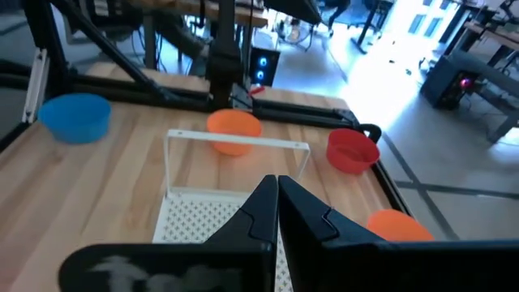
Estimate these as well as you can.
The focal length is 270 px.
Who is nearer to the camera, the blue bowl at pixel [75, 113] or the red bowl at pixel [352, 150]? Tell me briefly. The blue bowl, by the look of it.
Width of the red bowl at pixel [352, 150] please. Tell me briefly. 4.7 in, roughly.
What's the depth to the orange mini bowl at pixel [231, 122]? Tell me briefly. Estimated at 23.4 in.
